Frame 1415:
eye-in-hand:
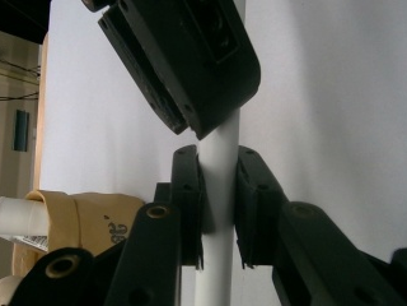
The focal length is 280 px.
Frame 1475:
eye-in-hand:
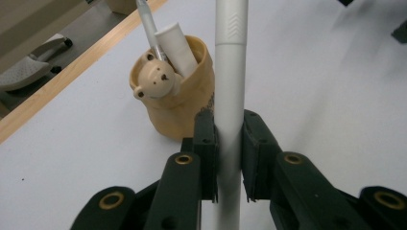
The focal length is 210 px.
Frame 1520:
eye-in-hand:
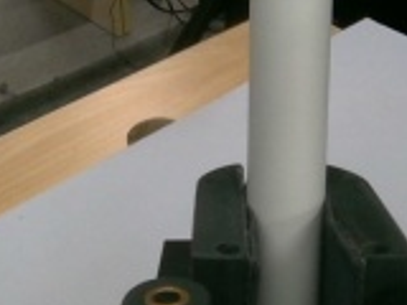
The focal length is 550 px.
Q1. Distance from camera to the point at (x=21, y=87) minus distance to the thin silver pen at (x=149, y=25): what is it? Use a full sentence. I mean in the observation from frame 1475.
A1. Along the viewing axis, the point at (x=21, y=87) lies beyond the thin silver pen at (x=149, y=25) by 1.257 meters.

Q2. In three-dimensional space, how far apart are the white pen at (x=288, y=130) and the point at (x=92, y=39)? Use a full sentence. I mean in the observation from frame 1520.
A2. Going straight from the white pen at (x=288, y=130) to the point at (x=92, y=39) covers 1.700 meters.

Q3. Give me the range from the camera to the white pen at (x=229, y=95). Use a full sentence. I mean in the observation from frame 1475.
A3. Measured from the camera, the white pen at (x=229, y=95) is 0.088 meters away.

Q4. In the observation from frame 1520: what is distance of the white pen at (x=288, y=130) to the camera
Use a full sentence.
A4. From the lens, the white pen at (x=288, y=130) is about 0.088 meters away.

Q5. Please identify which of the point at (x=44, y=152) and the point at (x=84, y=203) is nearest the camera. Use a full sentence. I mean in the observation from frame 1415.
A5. Between the point at (x=44, y=152) and the point at (x=84, y=203), the one more in the foreground is the point at (x=84, y=203).

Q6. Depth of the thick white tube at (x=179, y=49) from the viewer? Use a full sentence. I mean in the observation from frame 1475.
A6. Along the camera's viewing axis, the thick white tube at (x=179, y=49) is 0.192 meters out.

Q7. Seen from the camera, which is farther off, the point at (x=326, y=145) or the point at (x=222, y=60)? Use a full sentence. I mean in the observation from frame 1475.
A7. Between the point at (x=326, y=145) and the point at (x=222, y=60), the one lying at greater depth is the point at (x=326, y=145).

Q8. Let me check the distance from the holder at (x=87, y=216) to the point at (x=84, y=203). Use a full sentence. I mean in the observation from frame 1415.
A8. The vector from the holder at (x=87, y=216) to the point at (x=84, y=203) has a length of 0.010 meters.

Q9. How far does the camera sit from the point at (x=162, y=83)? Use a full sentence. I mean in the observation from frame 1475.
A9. The depth at the point at (x=162, y=83) is 0.150 meters.

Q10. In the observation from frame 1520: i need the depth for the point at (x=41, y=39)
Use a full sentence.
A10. Seen from the camera, the point at (x=41, y=39) lies at a depth of 1.715 meters.

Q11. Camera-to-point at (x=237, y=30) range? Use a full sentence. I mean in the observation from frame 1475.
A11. The point at (x=237, y=30) has a depth from the camera of 0.083 meters.

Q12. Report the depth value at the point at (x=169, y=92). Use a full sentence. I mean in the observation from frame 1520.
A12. As far as I can tell, the point at (x=169, y=92) is 0.487 meters from the camera.

